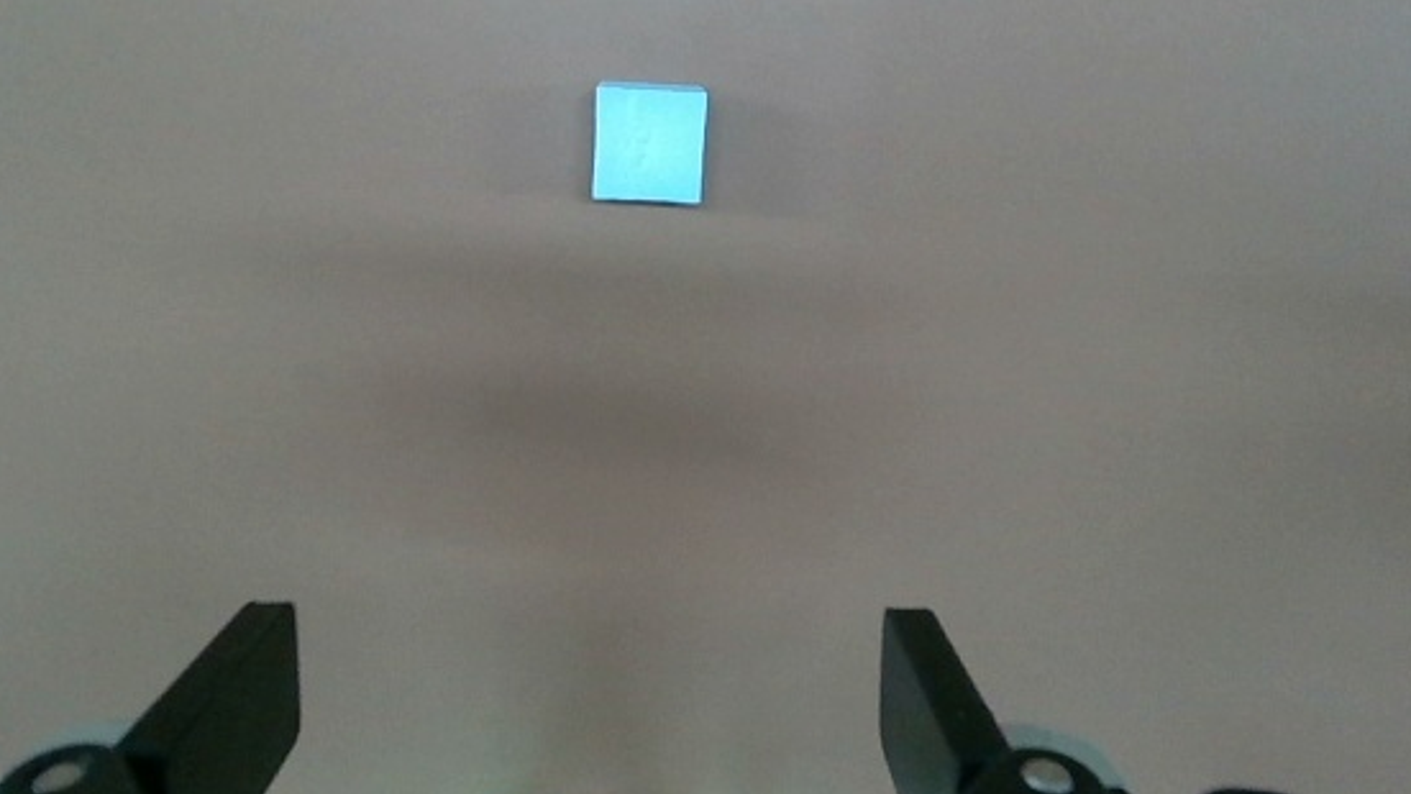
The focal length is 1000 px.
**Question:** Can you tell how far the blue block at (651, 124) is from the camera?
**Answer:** 53.8cm

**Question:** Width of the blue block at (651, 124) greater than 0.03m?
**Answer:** Yes

